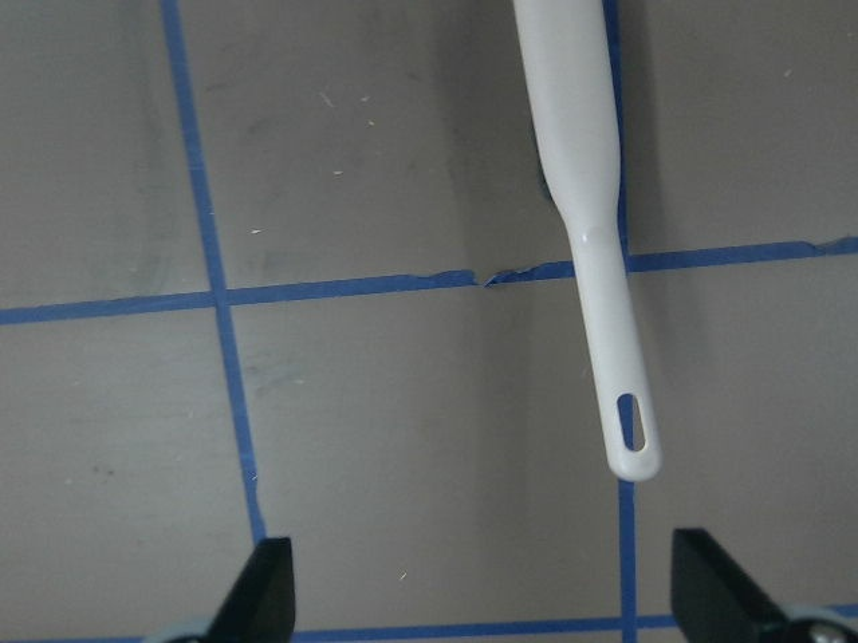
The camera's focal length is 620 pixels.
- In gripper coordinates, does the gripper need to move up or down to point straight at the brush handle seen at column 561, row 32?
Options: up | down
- up
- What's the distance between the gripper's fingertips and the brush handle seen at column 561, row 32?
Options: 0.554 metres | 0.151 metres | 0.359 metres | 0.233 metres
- 0.233 metres
